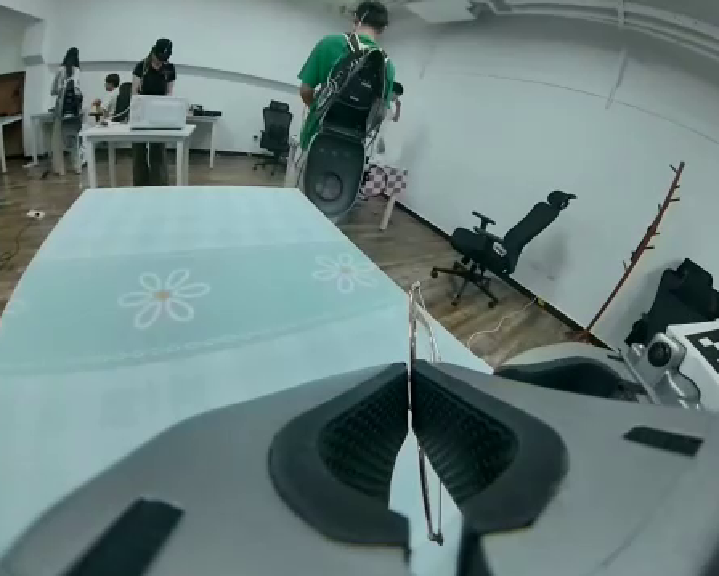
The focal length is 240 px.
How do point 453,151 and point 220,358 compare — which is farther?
point 453,151

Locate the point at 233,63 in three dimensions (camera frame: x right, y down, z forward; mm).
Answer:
(-2178, -3364, 2716)

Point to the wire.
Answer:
(411, 329)

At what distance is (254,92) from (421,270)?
398.8 cm

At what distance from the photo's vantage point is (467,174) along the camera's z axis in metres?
2.515

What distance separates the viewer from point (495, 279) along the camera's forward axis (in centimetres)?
238.0

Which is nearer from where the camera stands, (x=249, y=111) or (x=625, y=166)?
(x=625, y=166)

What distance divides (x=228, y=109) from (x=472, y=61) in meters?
3.802

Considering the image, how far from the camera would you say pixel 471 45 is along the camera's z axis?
194.2 cm

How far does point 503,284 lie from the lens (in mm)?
2337

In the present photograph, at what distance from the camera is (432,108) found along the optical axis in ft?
8.722

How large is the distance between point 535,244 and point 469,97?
2013mm

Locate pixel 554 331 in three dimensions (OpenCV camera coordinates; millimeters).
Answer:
(1787, 478, 1844)

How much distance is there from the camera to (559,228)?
1.854 meters

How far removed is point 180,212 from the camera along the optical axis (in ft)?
1.959

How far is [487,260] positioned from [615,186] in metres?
1.488

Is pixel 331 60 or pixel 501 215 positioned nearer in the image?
pixel 331 60

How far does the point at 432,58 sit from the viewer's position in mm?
2417
